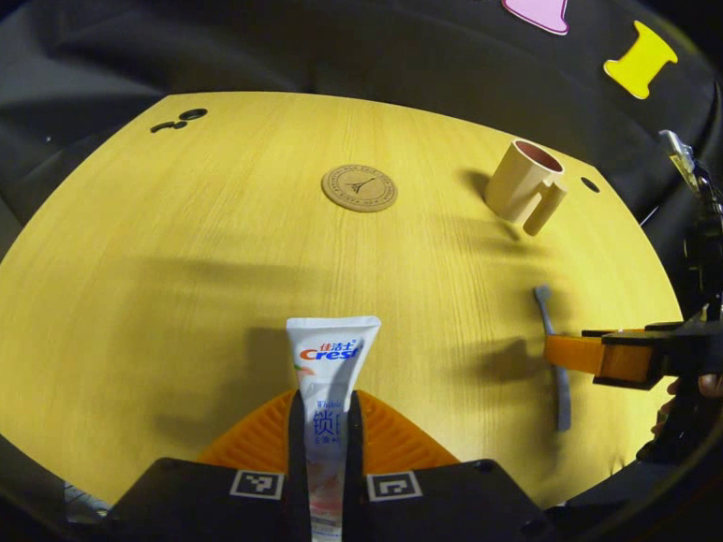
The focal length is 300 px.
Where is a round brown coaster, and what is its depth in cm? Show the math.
Position in the image: (359, 187)
Edges: (321, 181), (396, 195)
Size in the image = √((396 − 321)² + (195 − 181)²) = 76 px
Actual size ≈ 8.8 cm
Depth = focal length × actual size ÷ size in the image = 300 × 8.8 ÷ 76 = 34.7 cm
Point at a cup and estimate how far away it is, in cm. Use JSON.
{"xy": [524, 181], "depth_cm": 27.5}
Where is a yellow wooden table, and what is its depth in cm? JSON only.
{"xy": [154, 277], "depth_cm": 22.6}
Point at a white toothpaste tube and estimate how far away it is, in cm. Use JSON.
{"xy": [328, 370], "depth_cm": 13.2}
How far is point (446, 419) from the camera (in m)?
0.18
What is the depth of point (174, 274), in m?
0.23
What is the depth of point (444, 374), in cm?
20.6
